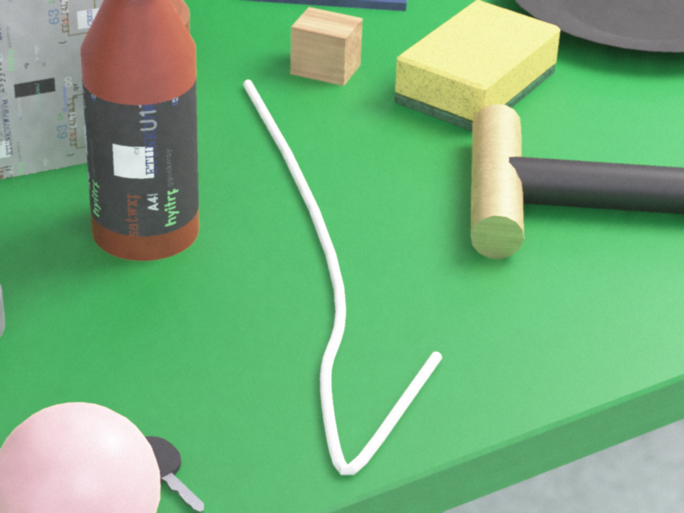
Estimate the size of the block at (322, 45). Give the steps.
Physical span ≈ 4.3 cm
Edges: (292, 39), (360, 53)
Span in the image = sqrt((360 - 292)^2 + (53 - 39)^2) = 69 px
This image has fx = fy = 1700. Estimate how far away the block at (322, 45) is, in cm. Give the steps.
Depth = focal length * physical span / span in the image = 1700 * 4.3 / 69 = 105.9 cm
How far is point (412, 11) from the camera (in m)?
1.08
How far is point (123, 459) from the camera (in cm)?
65.1
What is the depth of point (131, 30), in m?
0.79
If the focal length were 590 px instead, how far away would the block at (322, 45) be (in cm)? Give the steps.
Depth = focal length * physical span / span in the image = 590 * 4.3 / 69 = 36.8 cm
